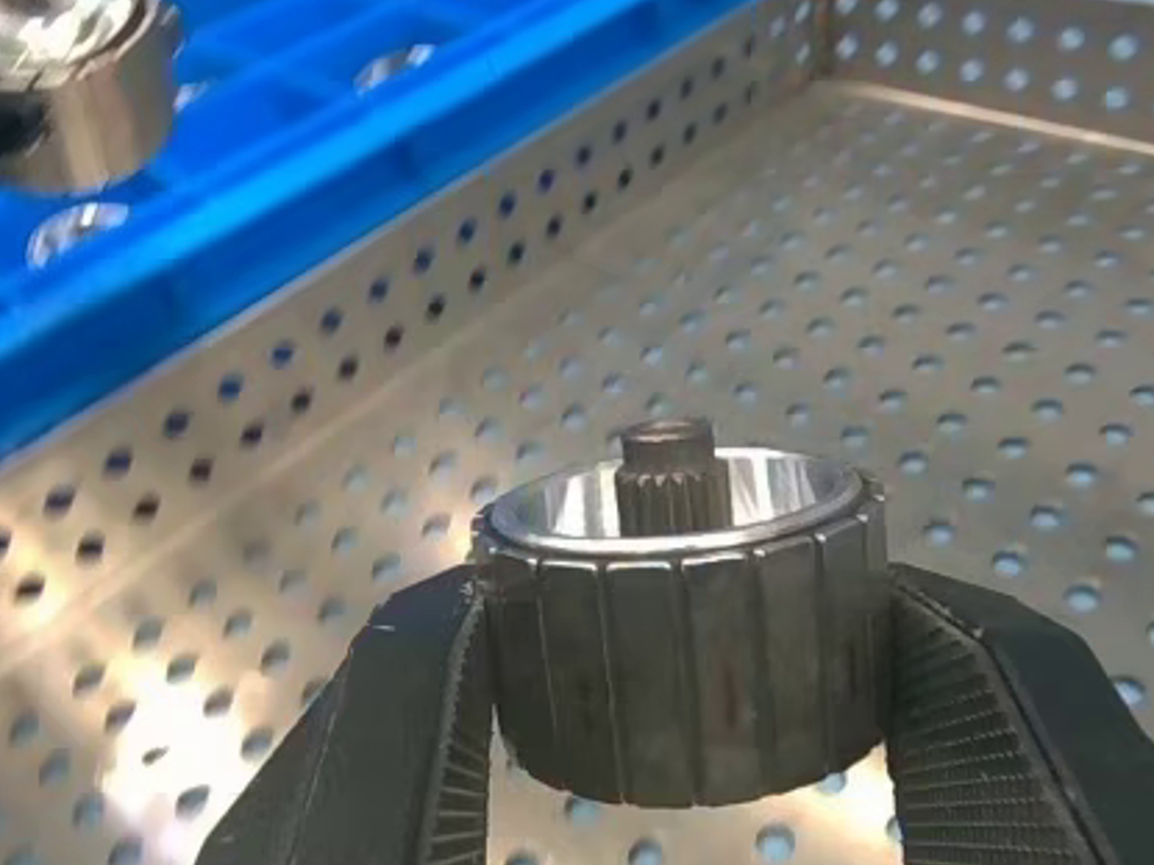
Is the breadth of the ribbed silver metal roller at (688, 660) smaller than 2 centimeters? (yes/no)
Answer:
No.
